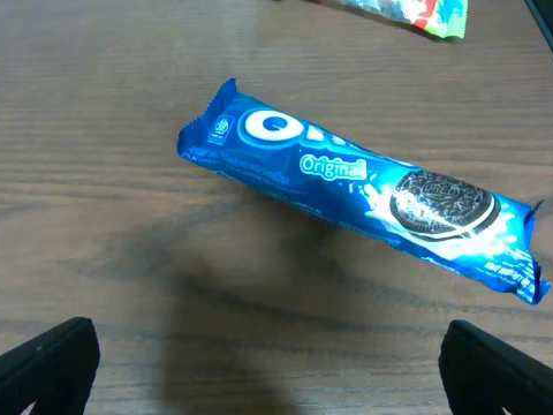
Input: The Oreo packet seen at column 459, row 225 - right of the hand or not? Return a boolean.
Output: True
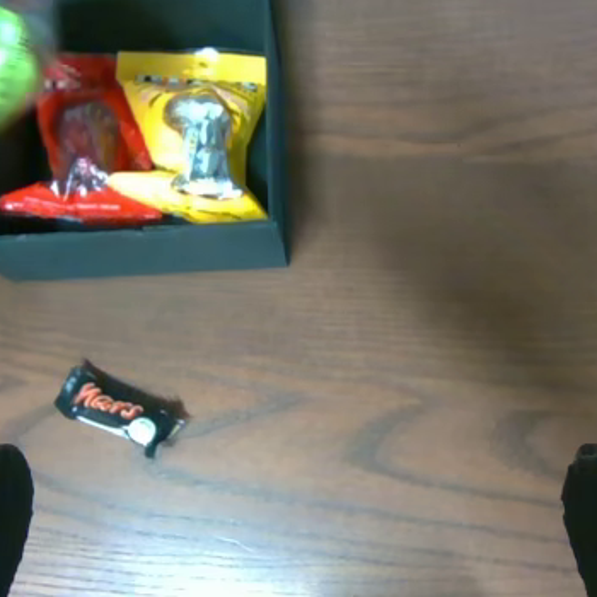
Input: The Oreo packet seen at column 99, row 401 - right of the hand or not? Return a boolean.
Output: False
